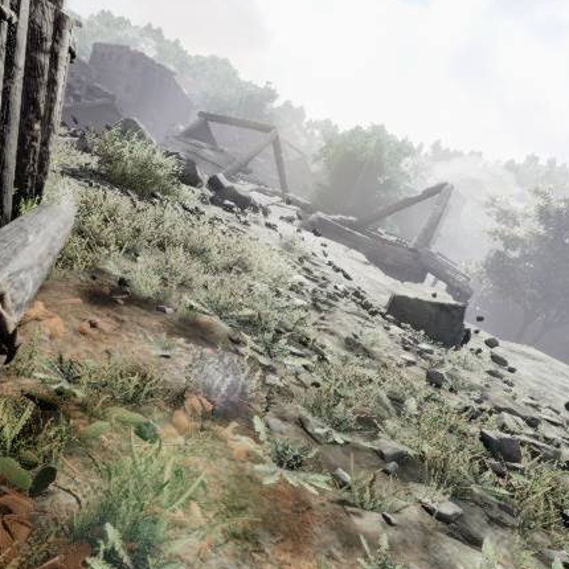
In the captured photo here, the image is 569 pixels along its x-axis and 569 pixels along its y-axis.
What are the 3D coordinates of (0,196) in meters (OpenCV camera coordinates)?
(-1.19, -0.36, 1.70)

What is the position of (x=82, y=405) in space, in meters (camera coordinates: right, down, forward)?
(-0.58, 0.35, 1.15)

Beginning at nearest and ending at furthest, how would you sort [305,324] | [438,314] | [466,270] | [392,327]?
[305,324], [392,327], [438,314], [466,270]

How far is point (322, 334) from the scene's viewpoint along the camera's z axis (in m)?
2.37

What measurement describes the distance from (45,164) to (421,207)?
133ft

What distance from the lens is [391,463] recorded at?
1419 mm

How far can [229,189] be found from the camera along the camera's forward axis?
23.2 ft

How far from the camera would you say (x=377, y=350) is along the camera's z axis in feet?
7.80

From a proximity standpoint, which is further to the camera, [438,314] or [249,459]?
[438,314]

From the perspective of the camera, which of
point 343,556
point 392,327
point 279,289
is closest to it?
point 343,556

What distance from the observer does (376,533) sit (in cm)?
112

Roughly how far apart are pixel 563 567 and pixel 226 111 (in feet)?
151

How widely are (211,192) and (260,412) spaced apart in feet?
20.2

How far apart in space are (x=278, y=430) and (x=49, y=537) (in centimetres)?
81

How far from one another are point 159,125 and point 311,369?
63.1 metres

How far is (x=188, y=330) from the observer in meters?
1.88

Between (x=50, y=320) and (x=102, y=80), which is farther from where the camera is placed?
(x=102, y=80)

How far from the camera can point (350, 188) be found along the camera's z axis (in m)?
35.0

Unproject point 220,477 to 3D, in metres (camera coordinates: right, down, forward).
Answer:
(-0.17, 0.50, 1.06)

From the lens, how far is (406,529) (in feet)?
3.87

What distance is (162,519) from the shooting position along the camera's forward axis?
84 centimetres

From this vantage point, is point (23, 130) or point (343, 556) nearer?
point (343, 556)

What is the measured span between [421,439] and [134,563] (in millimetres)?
1171
